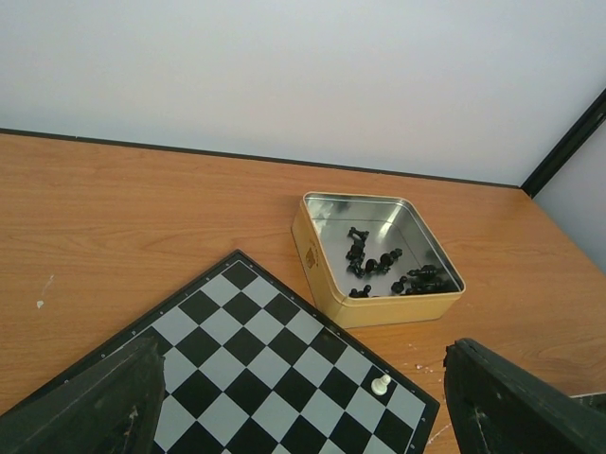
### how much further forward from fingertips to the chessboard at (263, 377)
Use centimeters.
18

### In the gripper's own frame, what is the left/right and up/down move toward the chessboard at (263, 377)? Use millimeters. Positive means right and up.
[-38, -202]

